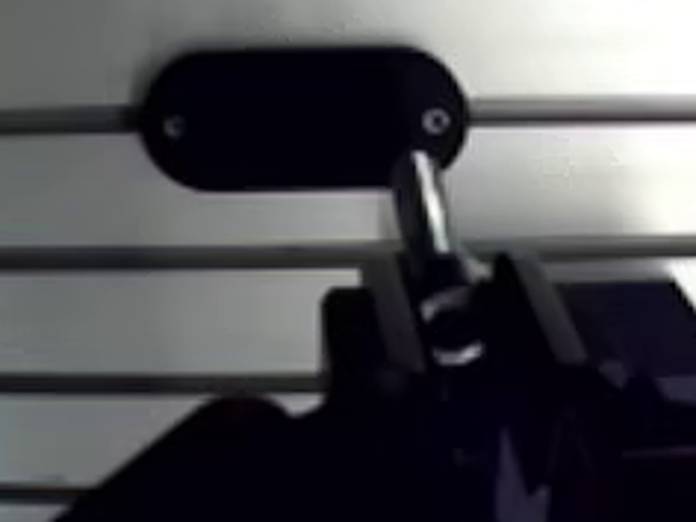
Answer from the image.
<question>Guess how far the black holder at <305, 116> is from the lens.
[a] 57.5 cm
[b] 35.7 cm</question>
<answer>b</answer>
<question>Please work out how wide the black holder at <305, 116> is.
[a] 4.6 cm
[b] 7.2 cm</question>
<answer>a</answer>
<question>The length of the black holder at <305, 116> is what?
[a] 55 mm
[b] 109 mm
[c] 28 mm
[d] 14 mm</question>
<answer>b</answer>
